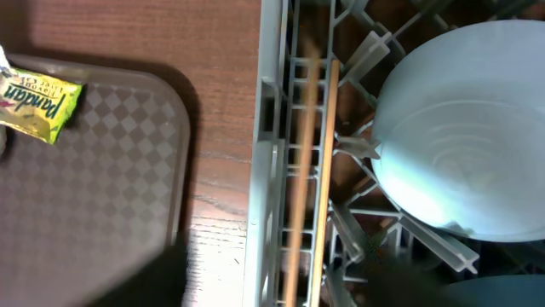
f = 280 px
Need depth of the chopsticks at (302, 170) from the camera. Answer in a sentence.
Its depth is about 8.6 inches.

From the camera's point of view, is the small light-blue bowl at (461, 136) more than 10 inches away?
no

Can you estimate how far the small light-blue bowl at (461, 136) is from the chopsticks at (302, 170)? Tell me briefly.
4.5 inches or so.

Pixel (136, 25) — depth? Tell me briefly.
9.5 inches.

I need the actual distance from pixel (33, 130) to pixel (136, 25), not the on-screen one. Tell me briefly.
~4.9 inches

What's the range from the camera to pixel (169, 89)? Tell me briefly.
About 9.3 inches from the camera.

Can you tell how far pixel (33, 130) is from the camera? Tell me briefly.
9.1 inches or so.

Give an estimate of the distance between pixel (188, 12) and pixel (160, 195). Tell me briefly.
Around 6.3 inches.

